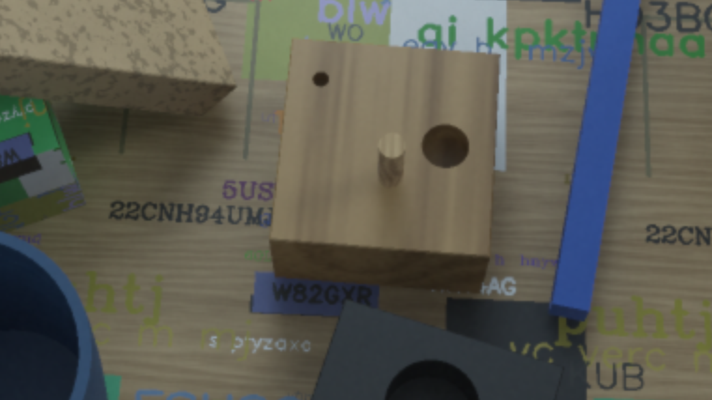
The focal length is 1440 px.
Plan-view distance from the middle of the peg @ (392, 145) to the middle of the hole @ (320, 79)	4.0 centimeters
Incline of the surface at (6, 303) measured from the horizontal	84 degrees
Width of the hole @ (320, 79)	0.5 centimeters
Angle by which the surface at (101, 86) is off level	90 degrees
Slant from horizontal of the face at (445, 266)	90 degrees
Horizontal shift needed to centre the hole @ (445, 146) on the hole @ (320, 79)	4.6 centimeters
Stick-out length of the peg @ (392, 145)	2.3 centimeters
